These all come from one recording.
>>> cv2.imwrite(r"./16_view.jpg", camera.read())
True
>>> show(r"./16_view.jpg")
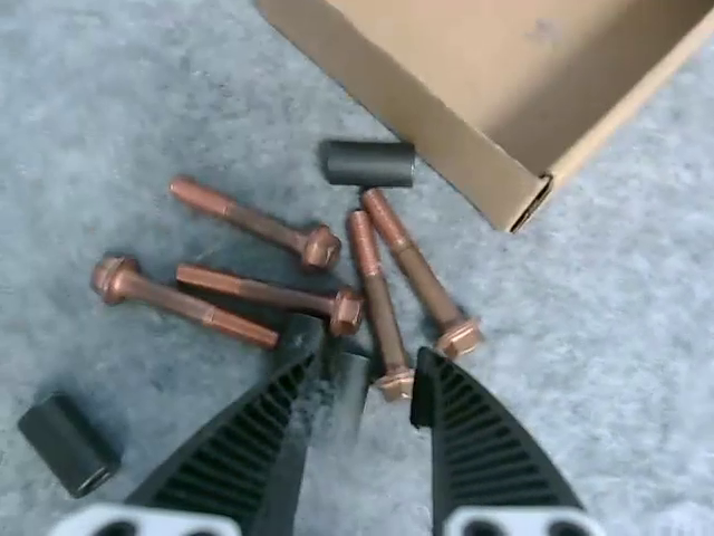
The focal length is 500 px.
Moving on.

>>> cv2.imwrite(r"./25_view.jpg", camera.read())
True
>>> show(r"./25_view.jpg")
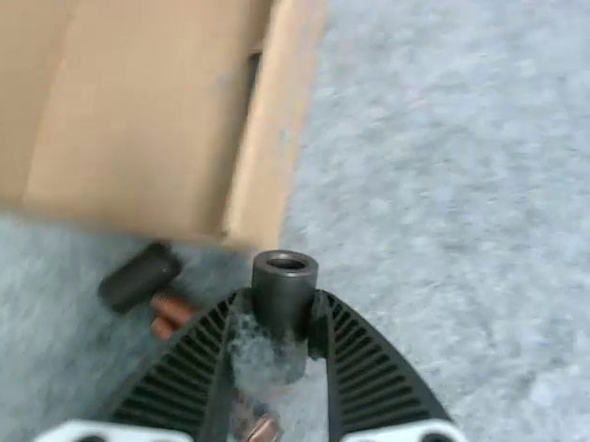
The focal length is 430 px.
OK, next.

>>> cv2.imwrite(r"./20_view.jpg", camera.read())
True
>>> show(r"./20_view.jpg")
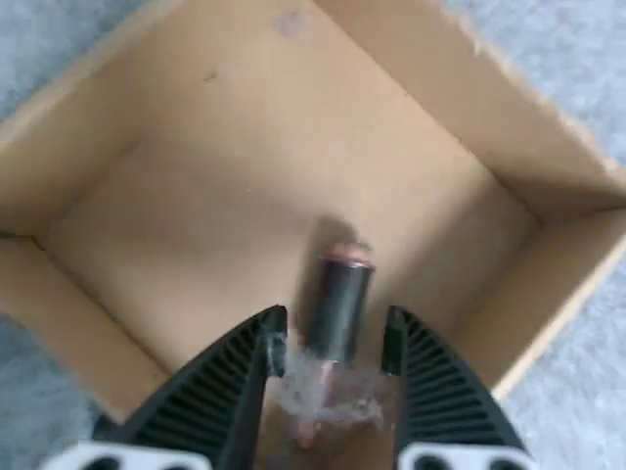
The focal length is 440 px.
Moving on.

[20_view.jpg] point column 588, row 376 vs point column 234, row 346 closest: Point column 234, row 346.
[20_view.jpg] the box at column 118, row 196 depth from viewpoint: 16.9 centimeters.
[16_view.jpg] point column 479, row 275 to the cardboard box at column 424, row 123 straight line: 6.2 centimeters.
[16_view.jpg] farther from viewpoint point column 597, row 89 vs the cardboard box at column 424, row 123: Point column 597, row 89.
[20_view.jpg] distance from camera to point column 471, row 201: 18.4 centimeters.
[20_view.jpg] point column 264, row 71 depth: 18.1 centimeters.
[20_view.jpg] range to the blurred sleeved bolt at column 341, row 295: 16.3 centimeters.
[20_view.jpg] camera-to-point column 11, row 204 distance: 13.7 centimeters.
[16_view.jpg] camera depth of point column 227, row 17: 22.8 centimeters.
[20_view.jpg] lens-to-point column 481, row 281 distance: 18.0 centimeters.
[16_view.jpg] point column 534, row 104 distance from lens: 21.3 centimeters.
